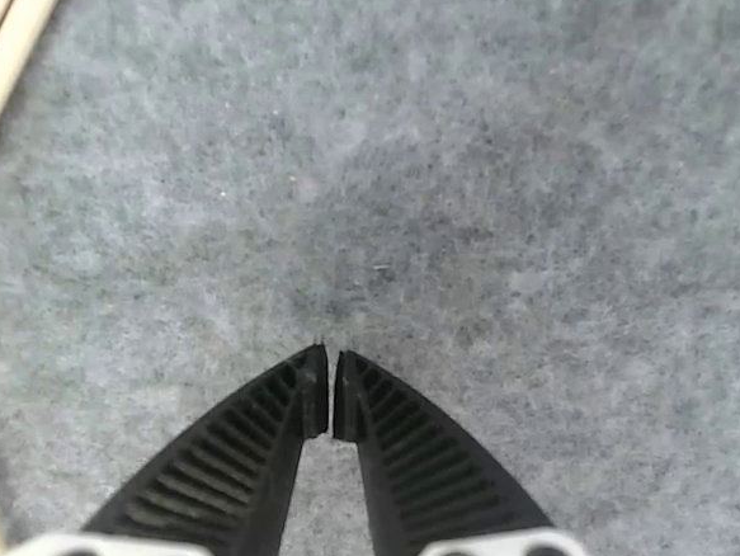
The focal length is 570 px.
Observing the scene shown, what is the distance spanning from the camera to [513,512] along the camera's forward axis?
0.085 m

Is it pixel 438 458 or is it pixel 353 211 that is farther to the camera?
pixel 353 211

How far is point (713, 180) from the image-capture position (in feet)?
0.410

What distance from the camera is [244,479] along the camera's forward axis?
0.296 ft

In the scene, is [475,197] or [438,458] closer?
[438,458]

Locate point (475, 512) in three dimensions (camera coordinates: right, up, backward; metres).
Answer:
(0.016, -0.035, -0.085)

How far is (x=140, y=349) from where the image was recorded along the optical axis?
0.130m

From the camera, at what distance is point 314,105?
118 mm

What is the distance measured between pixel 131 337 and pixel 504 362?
8.5 cm

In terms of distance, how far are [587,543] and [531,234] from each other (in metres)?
0.084

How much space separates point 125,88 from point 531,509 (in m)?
0.108

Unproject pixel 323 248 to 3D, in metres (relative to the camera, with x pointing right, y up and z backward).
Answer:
(-0.010, 0.007, -0.125)

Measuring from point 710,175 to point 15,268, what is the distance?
0.152 meters

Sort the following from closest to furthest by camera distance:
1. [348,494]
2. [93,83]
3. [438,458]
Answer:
[438,458], [93,83], [348,494]

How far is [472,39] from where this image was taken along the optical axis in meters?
0.115

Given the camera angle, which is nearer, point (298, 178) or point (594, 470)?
point (298, 178)

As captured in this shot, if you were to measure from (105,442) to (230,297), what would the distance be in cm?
4.7

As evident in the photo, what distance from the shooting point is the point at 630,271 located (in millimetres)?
129

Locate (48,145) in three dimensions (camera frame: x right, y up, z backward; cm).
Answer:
(-6.6, 2.7, -11.9)

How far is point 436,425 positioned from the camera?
0.103 m

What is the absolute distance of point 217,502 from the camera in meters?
0.085

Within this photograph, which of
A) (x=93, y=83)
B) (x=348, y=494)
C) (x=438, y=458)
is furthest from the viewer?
(x=348, y=494)

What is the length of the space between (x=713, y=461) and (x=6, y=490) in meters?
0.174
